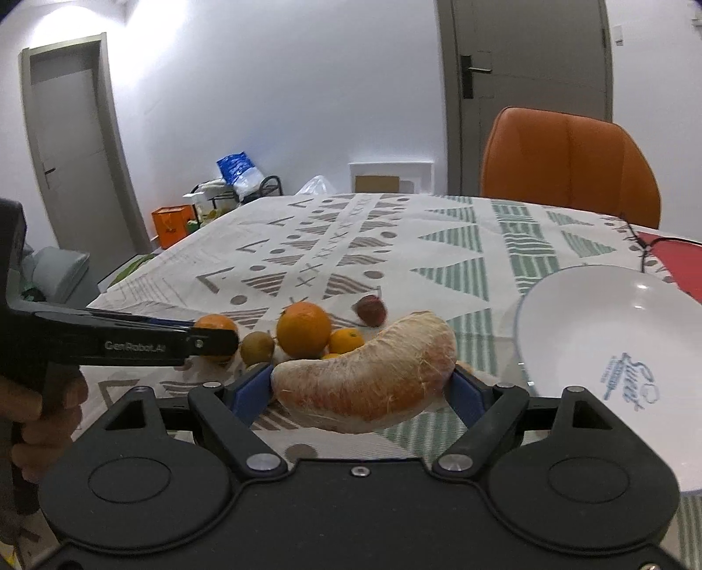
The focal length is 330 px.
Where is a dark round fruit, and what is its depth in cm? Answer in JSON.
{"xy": [371, 310], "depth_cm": 25.0}
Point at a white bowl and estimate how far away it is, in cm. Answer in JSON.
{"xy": [614, 325], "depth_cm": 20.4}
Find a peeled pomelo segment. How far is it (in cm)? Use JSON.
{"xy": [369, 382], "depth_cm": 11.7}
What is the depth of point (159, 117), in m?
1.89
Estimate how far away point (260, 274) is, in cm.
33.0
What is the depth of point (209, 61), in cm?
156.7
